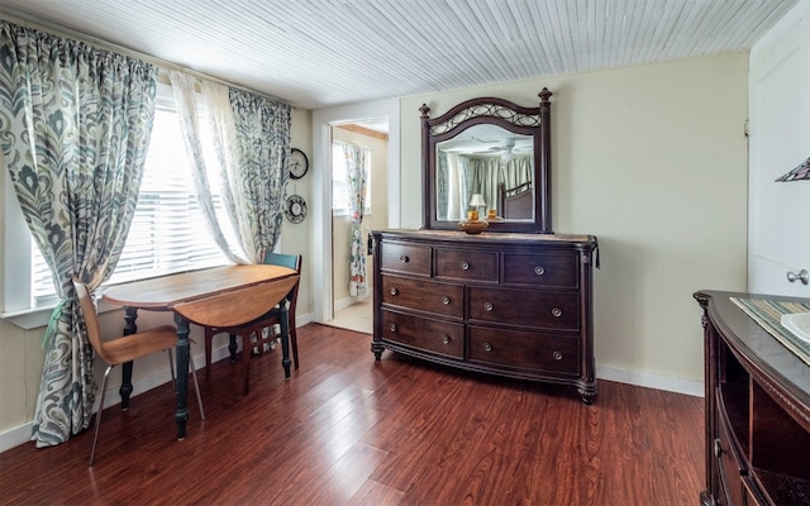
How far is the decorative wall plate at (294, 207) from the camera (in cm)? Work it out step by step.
Edges: (295, 194), (295, 224)
Actual span ≈ 29.3 cm
Span in the image = 224 − 194 = 30 px
Focal length ≈ 410 px
Depth = focal length × actual span / span in the image = 410 × 29.3 / 30 = 400.4 cm
